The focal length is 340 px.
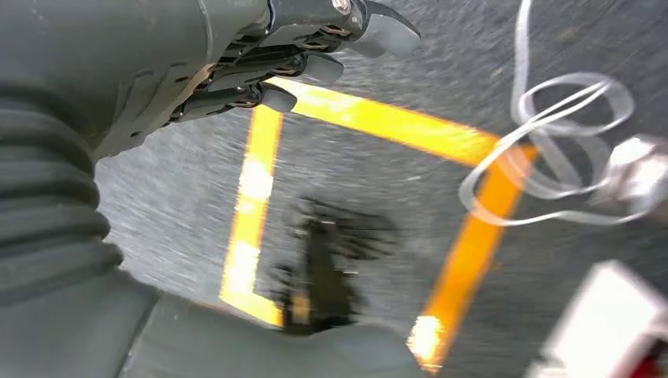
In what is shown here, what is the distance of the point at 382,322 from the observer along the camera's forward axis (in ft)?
1.574

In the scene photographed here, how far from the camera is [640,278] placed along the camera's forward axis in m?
0.382

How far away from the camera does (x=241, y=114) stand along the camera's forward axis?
472 mm
